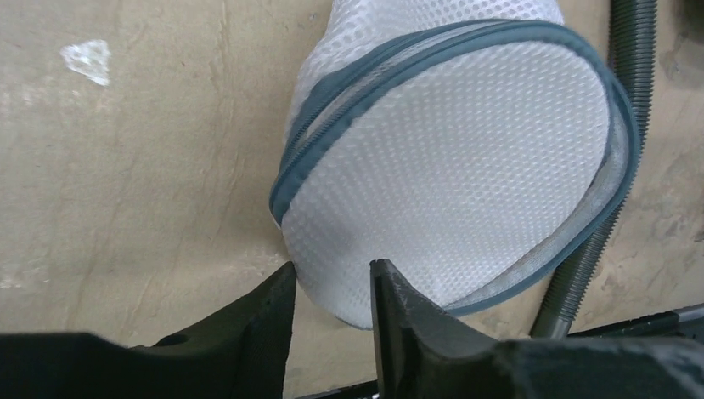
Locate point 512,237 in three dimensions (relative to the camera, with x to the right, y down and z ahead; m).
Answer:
(0.083, 0.020, 0.186)

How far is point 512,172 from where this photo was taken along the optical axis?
15.6 cm

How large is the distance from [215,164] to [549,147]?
0.494 ft

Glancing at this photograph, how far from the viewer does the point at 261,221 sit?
190 millimetres

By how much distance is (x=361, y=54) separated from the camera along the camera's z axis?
0.119 meters

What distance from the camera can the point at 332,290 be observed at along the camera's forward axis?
0.160 m

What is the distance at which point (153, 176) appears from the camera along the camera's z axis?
0.542 feet

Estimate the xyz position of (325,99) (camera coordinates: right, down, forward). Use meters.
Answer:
(-0.008, -0.032, 0.116)

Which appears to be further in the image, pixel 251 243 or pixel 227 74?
pixel 251 243

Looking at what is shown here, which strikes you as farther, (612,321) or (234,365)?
(612,321)

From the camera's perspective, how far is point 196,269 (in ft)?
0.593

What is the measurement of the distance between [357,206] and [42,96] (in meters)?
0.131

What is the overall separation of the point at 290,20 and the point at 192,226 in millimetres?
109

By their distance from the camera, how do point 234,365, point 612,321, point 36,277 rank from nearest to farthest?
point 234,365
point 36,277
point 612,321

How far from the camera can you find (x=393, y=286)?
0.372 ft

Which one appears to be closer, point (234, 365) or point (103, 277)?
point (234, 365)

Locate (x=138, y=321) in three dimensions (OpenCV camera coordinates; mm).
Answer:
(-102, 58, 174)

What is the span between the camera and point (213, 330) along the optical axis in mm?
81

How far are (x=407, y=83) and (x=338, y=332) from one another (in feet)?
0.533

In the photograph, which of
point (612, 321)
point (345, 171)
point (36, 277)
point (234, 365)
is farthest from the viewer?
point (612, 321)

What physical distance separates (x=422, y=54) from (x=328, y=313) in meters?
0.159

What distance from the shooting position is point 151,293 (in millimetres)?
174

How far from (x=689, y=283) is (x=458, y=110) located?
1.519ft
